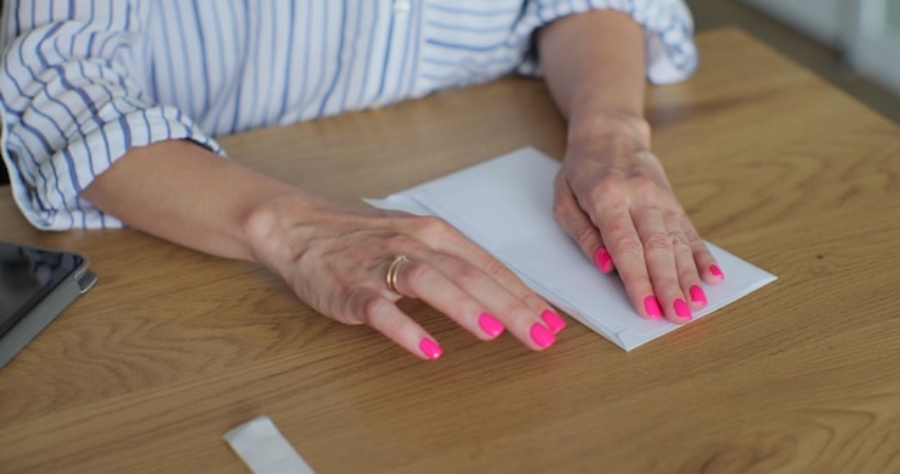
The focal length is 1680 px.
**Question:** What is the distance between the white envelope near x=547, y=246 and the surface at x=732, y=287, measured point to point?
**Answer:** The white envelope near x=547, y=246 and the surface at x=732, y=287 sit about 118 mm from each other.

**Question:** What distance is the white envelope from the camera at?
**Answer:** From the lens, the white envelope is about 1000 mm away.

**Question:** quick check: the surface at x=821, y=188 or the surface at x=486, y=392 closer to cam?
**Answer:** Checking the surface at x=821, y=188 against the surface at x=486, y=392, the one with less depth is the surface at x=486, y=392.

